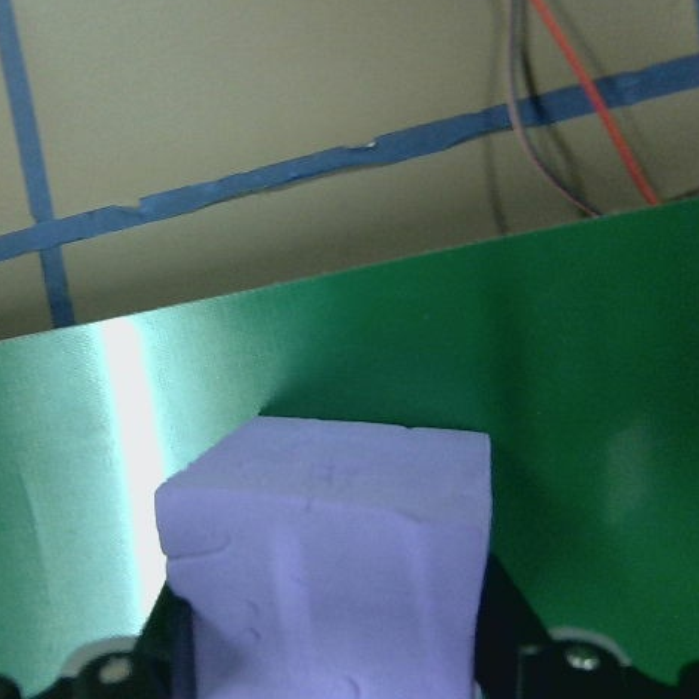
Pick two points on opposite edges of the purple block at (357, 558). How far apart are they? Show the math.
Real size: about 5.8 cm
Opposite edges: (168, 558), (484, 558)
Size in pixels = 484 - 168 = 316 px
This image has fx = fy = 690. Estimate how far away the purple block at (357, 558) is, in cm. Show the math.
Distance = focal length * real size / size in pixels = 690 * 5.8 / 316 = 12.7 cm
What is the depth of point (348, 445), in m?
0.154
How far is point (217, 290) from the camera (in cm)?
24.9
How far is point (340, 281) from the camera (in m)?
0.168
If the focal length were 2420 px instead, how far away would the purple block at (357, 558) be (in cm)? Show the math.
Distance = focal length * real size / size in pixels = 2420 * 5.8 / 316 = 44.4 cm
